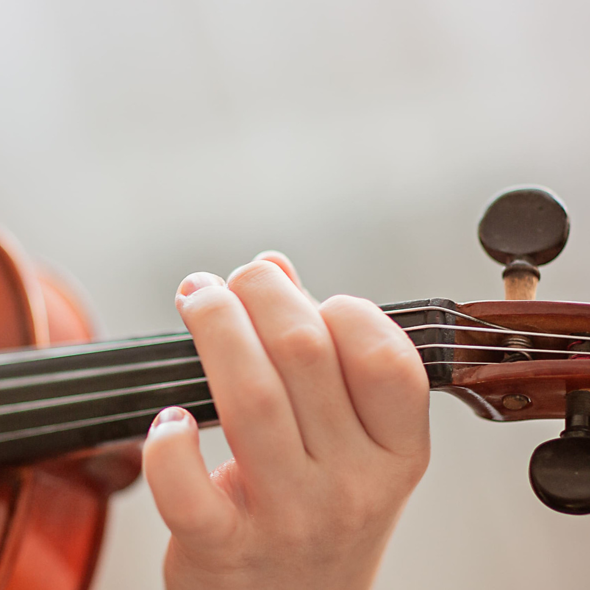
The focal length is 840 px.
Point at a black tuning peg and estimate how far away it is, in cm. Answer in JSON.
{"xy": [578, 463], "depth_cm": 22.3}
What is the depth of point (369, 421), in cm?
23.9
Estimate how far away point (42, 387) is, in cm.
28.5
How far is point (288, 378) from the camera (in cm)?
23.8
